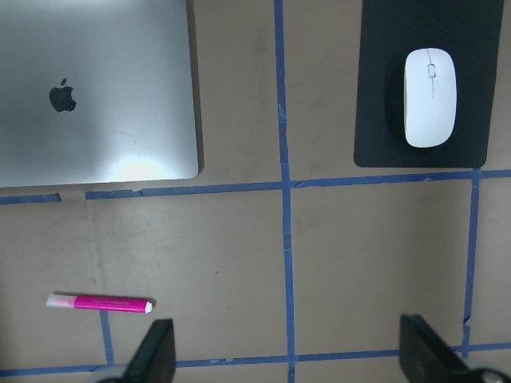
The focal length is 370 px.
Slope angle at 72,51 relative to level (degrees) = 0
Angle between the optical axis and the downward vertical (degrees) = 11
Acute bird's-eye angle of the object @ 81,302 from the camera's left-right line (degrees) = 3
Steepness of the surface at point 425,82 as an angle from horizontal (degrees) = 9
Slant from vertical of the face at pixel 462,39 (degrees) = 90
